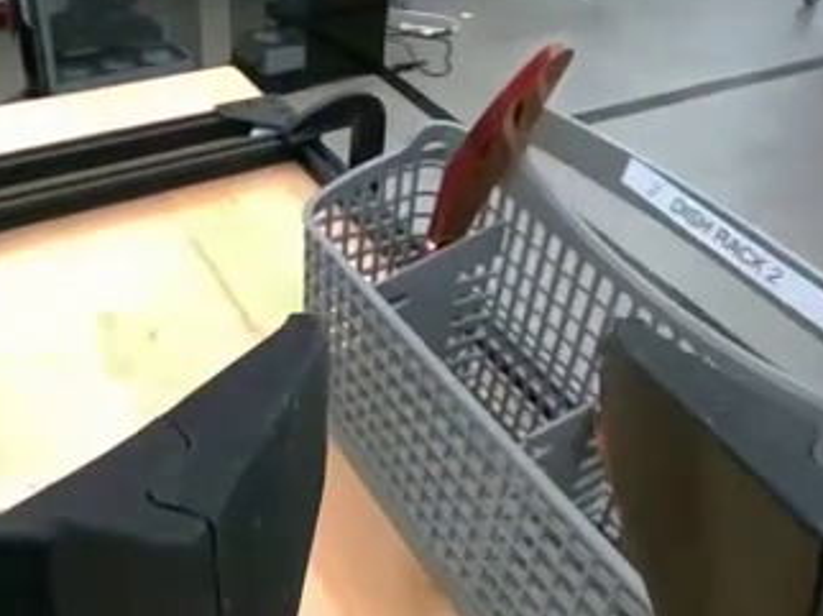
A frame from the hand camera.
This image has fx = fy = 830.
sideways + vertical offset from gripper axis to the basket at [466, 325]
Right 0.030 m, down 0.162 m.
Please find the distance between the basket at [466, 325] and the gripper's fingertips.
0.340 m.
